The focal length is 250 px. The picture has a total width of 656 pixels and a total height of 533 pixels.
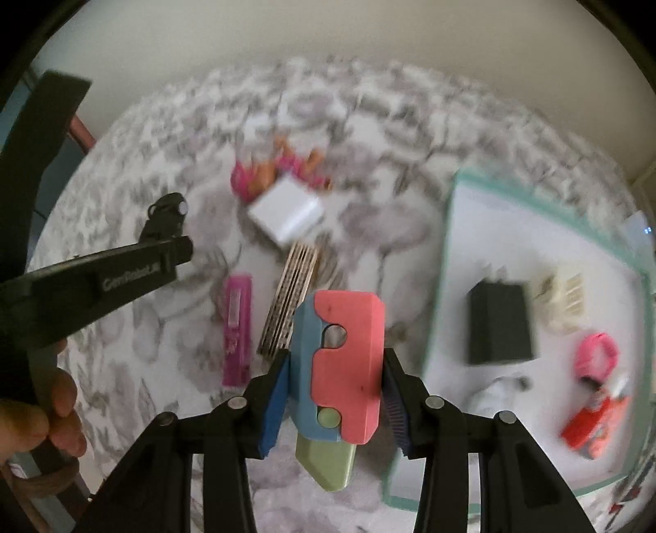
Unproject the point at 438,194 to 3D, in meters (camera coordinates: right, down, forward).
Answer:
(0.086, -0.077, 0.184)

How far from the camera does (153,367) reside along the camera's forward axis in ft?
0.542

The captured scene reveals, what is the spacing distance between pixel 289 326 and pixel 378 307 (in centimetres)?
7.5

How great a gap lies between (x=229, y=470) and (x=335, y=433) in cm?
5.9

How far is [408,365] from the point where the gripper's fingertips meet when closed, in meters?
0.051

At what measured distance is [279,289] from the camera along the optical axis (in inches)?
6.48

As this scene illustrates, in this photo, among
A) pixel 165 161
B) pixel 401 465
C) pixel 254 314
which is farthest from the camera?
pixel 165 161

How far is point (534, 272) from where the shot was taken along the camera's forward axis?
0.151 metres

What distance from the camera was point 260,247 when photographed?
0.613 ft

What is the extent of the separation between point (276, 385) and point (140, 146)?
476mm

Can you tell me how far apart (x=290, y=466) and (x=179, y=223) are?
17.3 centimetres

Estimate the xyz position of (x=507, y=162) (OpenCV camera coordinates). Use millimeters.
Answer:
(181, -130, 189)

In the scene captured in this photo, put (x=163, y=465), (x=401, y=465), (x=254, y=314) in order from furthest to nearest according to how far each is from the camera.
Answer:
(x=254, y=314) > (x=401, y=465) > (x=163, y=465)

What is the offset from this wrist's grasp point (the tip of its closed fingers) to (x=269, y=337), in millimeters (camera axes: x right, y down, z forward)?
(-42, -5, 31)

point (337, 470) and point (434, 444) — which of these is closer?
point (434, 444)

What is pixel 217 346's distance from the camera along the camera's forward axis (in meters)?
0.166

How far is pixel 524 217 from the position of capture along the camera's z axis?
0.165 m

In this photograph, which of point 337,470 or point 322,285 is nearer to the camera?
point 337,470

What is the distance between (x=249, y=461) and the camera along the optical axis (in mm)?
136

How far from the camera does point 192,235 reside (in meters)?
0.201

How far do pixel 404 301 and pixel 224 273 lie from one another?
134 millimetres

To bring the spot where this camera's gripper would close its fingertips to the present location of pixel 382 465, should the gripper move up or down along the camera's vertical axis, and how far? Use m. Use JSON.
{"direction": "down", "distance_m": 0.074}

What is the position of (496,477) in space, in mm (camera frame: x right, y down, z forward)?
(44, 50, 42)

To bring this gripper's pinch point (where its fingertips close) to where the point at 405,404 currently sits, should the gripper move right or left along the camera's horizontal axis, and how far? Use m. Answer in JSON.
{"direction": "right", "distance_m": 0.023}

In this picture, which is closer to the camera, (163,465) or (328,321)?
(163,465)

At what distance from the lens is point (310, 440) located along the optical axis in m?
0.103

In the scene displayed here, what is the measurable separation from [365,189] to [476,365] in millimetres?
156
